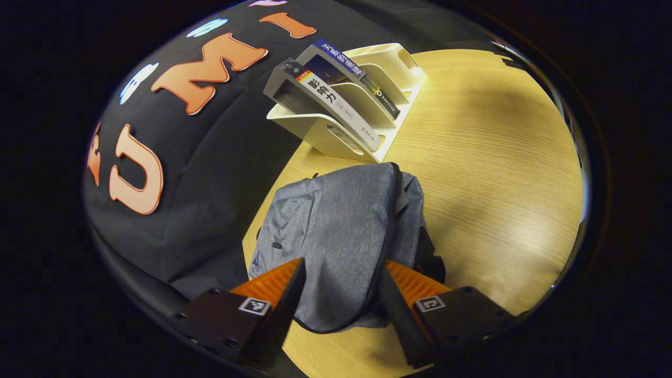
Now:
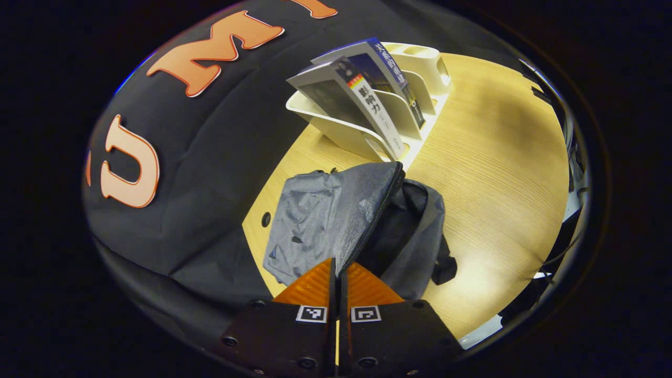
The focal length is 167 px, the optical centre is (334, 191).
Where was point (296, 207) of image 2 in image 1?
[279, 214]
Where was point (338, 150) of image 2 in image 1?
[324, 158]
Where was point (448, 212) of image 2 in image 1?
[435, 192]
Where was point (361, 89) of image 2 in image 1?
[311, 82]
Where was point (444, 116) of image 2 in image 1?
[418, 104]
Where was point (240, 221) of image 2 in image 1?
[240, 239]
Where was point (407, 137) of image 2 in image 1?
[382, 129]
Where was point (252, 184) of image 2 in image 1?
[250, 200]
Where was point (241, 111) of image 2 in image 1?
[235, 129]
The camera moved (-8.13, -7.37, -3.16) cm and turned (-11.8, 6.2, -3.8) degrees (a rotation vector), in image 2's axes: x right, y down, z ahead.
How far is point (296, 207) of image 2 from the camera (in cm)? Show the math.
Same point in image 1: (279, 214)
Lens distortion: small
Without the rotation = (279, 214) rotated by (11.8, -6.2, 3.8) degrees = (258, 175)
Parallax in x = 258 - 296 = -38 px
Pixels from centre = 258 - 334 = -76 px
Depth = (focal length * move right - pixels from centre * move ahead) / parallax = (167 * (-8.13) - (-76) * (-3.16)) / (-38) = (-1357.71 - 240.16) / (-38) = -1597.87 / (-38) = 42.0 cm
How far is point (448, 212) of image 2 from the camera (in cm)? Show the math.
Same point in image 1: (435, 192)
Lens distortion: too large to triangulate
Depth ≈ 24.1 cm
